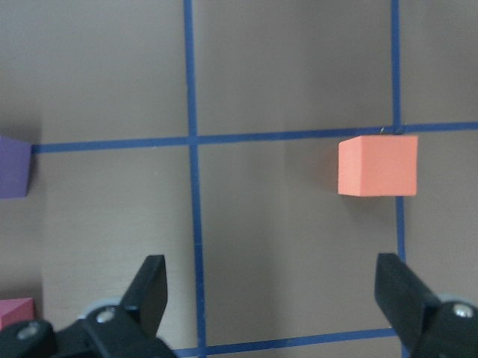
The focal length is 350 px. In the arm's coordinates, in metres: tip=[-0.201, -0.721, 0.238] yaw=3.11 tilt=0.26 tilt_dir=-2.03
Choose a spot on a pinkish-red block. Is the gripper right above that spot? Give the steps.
Pinkish-red block: pixel (17, 309)
Spot straight below the gripper: (237, 218)
Error right in the image ≈ -0.226 m
Error up in the image ≈ -0.086 m
Image right, in the arm's axes = (cos(yaw), sin(yaw)) = (cos(3.11), sin(3.11)) = (-1.000, 0.032)
Image up, in the arm's axes = (-sin(yaw), cos(yaw)) = (-0.032, -1.000)
Move = error right × image right + error up × image up = -0.226 × (-1.000, 0.032) + (-0.086) × (-0.032, -1.000) = (0.229, 0.079) m
Goal = tip + move = (-0.201, -0.721) + (0.229, 0.079) = (0.028, -0.642) m
Length of the move = √(0.229² + 0.079²) = 0.242 m
Lined up (within 0.02 m)? 0.242 ≥ 0.02, so no
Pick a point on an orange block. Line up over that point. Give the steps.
Orange block: pixel (377, 164)
Spot straight below the gripper: (237, 218)
Error right in the image ≈ 0.138 m
Error up in the image ≈ 0.057 m
Image right, in the arm's axes = (cos(yaw), sin(yaw)) = (cos(3.11), sin(3.11)) = (-1.000, 0.032)
Image up, in the arm's axes = (-sin(yaw), cos(yaw)) = (-0.032, -1.000)
Move = error right × image right + error up × image up = 0.138 × (-1.000, 0.032) + 0.057 × (-0.032, -1.000) = (-0.140, -0.053) m
Goal = tip + move = (-0.201, -0.721) + (-0.140, -0.053) = (-0.341, -0.774) m
Length of the move = √((-0.140)² + (-0.053)²) = 0.150 m
Lined up to begin with (within 0.02 m)? 0.150 ≥ 0.02, so no
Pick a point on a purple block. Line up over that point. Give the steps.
Purple block: pixel (16, 152)
Spot straight below the gripper: (237, 218)
Error right in the image ≈ -0.226 m
Error up in the image ≈ 0.074 m
Image right, in the arm's axes = (cos(yaw), sin(yaw)) = (cos(3.11), sin(3.11)) = (-1.000, 0.032)
Image up, in the arm's axes = (-sin(yaw), cos(yaw)) = (-0.032, -1.000)
Move = error right × image right + error up × image up = -0.226 × (-1.000, 0.032) + 0.074 × (-0.032, -1.000) = (0.224, -0.081) m
Goal = tip + move = (-0.201, -0.721) + (0.224, -0.081) = (0.023, -0.802) m
Length of the move = √(0.224² + (-0.081)²) = 0.238 m
Lined up to begin with (within 0.02 m)? 0.238 ≥ 0.02, so no
